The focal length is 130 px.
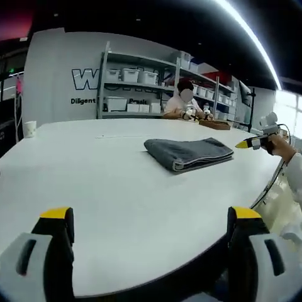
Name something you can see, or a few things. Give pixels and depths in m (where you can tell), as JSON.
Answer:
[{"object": "paper cup", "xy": [29, 128]}, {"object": "towel", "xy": [188, 153], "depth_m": 0.384}, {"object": "seated person", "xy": [181, 104], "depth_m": 1.658}]

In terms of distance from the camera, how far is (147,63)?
7.941 ft

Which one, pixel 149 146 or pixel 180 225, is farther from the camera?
pixel 149 146

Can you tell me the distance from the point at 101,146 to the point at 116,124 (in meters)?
0.51

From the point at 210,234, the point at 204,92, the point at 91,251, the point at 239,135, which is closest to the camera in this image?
the point at 91,251

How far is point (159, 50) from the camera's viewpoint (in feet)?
8.79

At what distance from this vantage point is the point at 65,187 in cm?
23.6

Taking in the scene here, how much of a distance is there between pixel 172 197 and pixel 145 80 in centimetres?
243.6

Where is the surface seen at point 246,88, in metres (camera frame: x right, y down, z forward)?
(1.569, -1.017, 1.587)

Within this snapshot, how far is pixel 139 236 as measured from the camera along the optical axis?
162 mm

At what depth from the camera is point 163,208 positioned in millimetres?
224

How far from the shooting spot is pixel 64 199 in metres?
0.20

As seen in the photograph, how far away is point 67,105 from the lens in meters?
2.20

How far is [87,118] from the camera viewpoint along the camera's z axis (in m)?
2.52

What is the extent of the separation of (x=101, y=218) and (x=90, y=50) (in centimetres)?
309.3

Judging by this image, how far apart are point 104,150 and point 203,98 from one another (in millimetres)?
3472

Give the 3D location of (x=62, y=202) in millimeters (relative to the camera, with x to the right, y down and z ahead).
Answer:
(-164, 96, 193)

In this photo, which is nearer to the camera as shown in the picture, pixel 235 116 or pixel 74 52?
pixel 74 52
